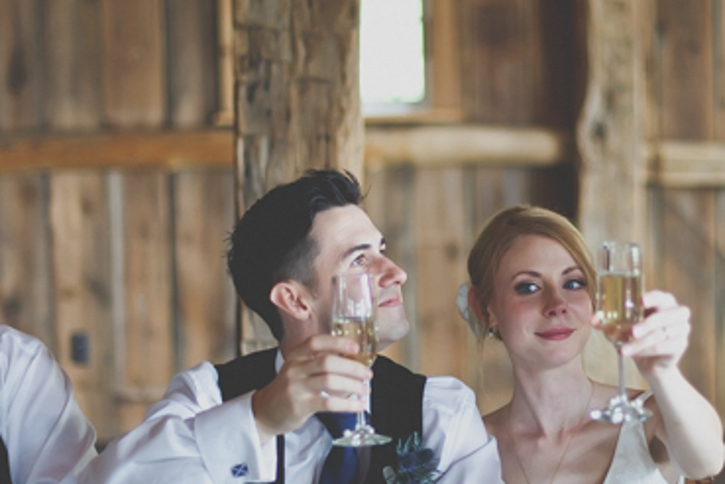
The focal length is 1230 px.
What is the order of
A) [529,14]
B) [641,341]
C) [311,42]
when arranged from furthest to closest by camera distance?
[529,14] → [311,42] → [641,341]

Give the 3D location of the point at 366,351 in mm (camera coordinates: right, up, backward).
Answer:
(6, -148, -1674)

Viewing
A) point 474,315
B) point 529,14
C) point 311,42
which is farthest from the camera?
point 529,14

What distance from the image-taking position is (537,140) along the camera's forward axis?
507 centimetres

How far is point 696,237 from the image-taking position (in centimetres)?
511

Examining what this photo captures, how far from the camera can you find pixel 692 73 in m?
5.08

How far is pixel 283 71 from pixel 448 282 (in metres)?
2.40

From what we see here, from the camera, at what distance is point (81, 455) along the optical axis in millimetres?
2218

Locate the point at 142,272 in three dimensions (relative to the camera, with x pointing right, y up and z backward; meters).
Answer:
(-0.94, -0.13, -5.44)

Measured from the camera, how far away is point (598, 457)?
2.11 m

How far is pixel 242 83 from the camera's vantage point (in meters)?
3.02

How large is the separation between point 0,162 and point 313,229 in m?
3.72

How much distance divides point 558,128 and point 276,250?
128 inches

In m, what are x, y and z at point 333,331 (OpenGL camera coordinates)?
(-0.04, -0.12, -1.68)

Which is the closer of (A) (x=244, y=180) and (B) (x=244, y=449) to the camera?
(B) (x=244, y=449)

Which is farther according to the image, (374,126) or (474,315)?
(374,126)

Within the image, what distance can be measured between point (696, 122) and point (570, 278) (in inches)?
128

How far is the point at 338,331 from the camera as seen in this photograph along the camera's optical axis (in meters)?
1.68

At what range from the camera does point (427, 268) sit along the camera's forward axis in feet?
17.3

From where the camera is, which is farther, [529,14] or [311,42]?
[529,14]

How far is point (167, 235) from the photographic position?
5403 mm

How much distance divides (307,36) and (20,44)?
2.84 metres

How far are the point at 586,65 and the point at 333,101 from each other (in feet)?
6.94
